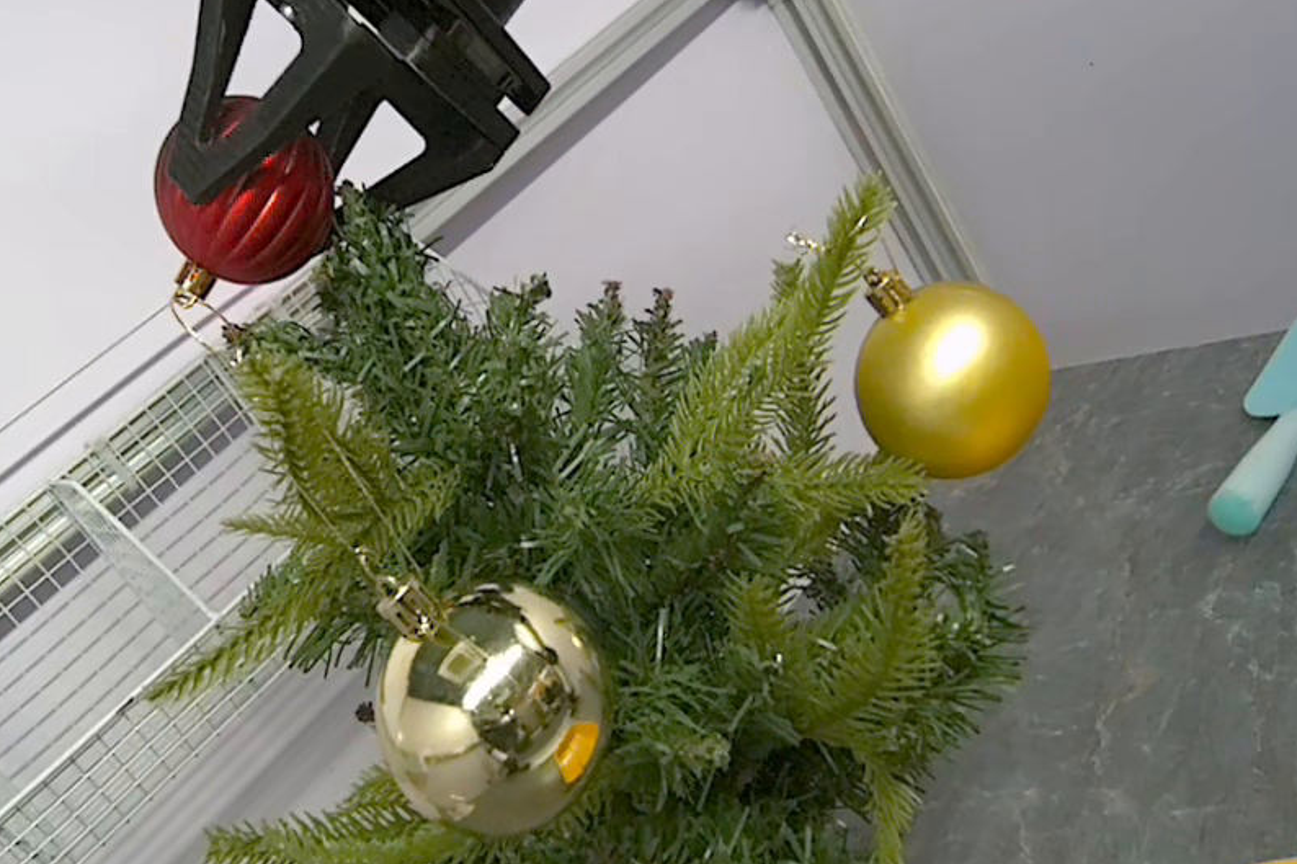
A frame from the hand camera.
One person says the ribbed red ornament at (262,227) is left of the matte gold ornament at (490,683) in the camera view; another says right. Which word did the correct person use: left or right?
Answer: left
Which side of the matte gold ornament at (490,683), right or left, should a spoon go if it must sit between the matte gold ornament at (490,683) and the ribbed red ornament at (262,227) in the picture?
Answer: left
Taking image rows numbered from the bottom, is the row of the ribbed red ornament at (262,227) minus the row of the matte gold ornament at (490,683) positive or negative?
Answer: positive
